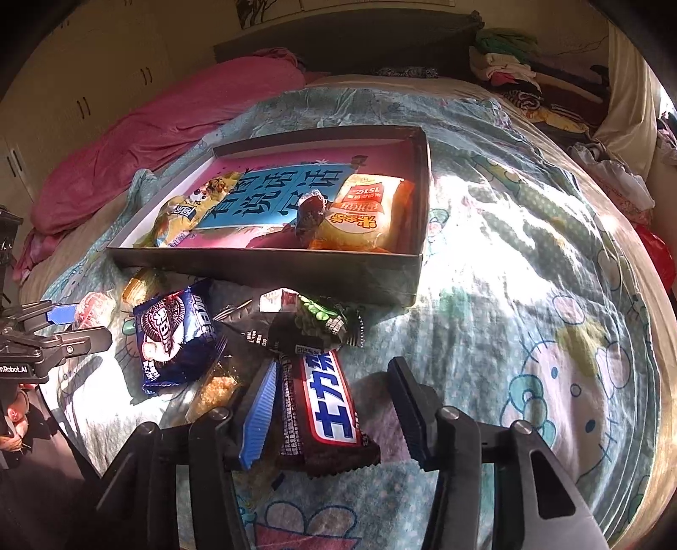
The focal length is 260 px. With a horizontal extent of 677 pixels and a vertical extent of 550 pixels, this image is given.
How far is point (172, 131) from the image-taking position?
49.6 cm

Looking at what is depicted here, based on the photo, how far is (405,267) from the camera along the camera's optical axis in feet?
0.393

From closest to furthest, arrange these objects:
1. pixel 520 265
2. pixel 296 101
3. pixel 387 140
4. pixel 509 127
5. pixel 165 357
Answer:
pixel 165 357, pixel 520 265, pixel 387 140, pixel 509 127, pixel 296 101

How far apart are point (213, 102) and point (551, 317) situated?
3.005ft

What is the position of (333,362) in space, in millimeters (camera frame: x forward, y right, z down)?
(121, -1, 31)

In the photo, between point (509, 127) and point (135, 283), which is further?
point (509, 127)

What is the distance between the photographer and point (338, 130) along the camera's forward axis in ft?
0.895

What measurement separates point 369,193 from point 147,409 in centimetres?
20.6

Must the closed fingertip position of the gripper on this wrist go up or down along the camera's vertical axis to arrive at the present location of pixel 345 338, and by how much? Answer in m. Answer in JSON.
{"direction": "up", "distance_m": 0.018}

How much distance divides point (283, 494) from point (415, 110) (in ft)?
1.929

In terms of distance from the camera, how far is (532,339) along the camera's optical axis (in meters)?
0.116

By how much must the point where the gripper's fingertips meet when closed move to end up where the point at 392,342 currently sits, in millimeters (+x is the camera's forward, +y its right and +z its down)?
(4, 29, -12)

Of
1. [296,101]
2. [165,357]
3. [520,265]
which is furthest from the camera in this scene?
[296,101]

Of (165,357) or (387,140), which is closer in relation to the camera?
(165,357)

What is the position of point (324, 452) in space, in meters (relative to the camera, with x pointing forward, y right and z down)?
(0.086, -0.004, 0.059)

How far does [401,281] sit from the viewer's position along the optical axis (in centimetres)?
12.8

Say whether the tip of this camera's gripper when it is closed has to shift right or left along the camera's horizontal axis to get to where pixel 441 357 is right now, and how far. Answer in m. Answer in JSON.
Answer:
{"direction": "right", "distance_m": 0.053}

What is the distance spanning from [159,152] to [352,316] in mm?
721

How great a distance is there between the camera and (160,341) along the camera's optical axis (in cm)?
13.3

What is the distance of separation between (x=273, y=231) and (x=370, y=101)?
451 millimetres

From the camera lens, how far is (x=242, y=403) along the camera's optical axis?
81 millimetres

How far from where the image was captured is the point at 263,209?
8.66 inches

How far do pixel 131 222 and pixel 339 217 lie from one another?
0.838 ft

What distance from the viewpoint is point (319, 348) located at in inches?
4.37

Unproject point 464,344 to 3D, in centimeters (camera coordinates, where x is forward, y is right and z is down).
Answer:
(12.2, 6.7, 2.5)

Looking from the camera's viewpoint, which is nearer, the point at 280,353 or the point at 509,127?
the point at 280,353

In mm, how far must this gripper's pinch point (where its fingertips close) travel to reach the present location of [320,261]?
55
